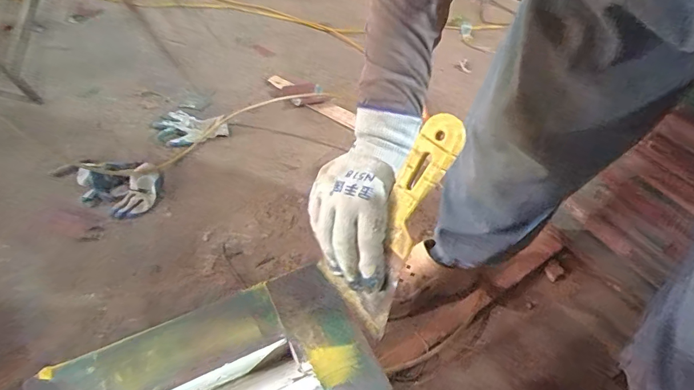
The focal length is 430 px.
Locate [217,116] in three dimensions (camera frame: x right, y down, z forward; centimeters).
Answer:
(-35.1, -21.2, 116.5)

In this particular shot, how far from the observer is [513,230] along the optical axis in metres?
0.686

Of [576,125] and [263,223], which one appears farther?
[263,223]

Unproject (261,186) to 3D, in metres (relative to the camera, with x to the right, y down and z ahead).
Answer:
(-0.210, -0.022, 1.061)

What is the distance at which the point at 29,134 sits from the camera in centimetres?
114.6

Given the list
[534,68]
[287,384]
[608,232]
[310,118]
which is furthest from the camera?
[310,118]

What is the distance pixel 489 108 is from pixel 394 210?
0.768 feet

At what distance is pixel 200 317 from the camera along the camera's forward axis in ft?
1.309

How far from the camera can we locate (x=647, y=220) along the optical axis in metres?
0.762

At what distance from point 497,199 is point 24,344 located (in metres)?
0.859

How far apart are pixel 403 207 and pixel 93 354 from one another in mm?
295

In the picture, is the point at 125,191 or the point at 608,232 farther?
the point at 125,191

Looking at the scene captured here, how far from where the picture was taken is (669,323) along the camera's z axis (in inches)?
21.05

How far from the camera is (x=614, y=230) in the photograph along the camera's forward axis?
797 millimetres

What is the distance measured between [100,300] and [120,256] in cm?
10.2

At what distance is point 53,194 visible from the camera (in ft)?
3.296

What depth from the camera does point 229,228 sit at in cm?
96.4

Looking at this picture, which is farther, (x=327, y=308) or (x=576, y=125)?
(x=576, y=125)

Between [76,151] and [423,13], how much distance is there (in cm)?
102.5

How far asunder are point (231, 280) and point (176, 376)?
523mm

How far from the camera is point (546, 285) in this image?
0.862 m

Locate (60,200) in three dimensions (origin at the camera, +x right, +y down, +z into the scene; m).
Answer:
(-0.666, 0.013, 1.002)

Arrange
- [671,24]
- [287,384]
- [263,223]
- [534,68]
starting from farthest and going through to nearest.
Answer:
[263,223]
[534,68]
[671,24]
[287,384]
